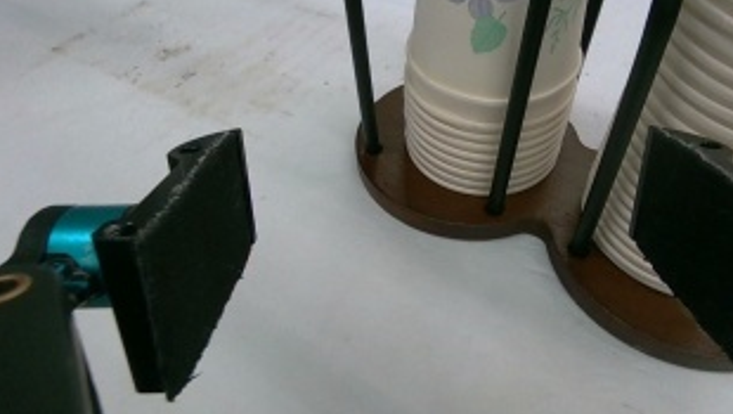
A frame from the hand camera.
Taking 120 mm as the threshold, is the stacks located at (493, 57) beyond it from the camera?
Yes
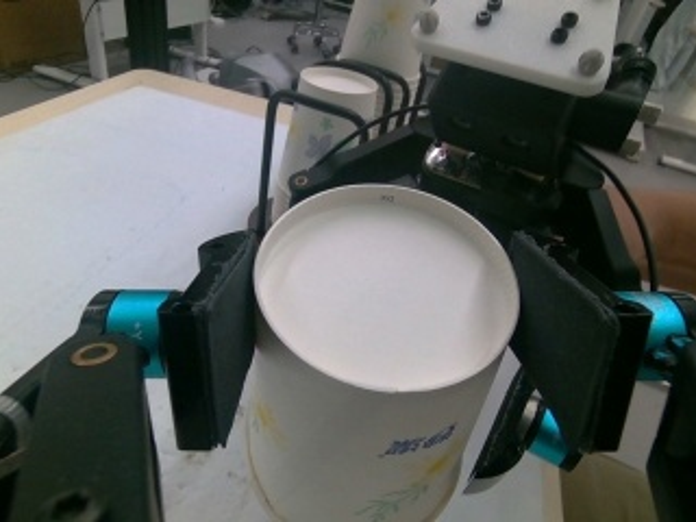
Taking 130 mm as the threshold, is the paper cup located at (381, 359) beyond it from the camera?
No
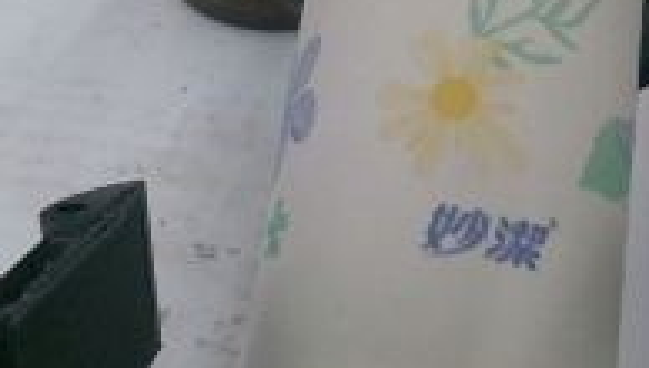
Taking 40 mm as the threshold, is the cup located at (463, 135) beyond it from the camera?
Yes
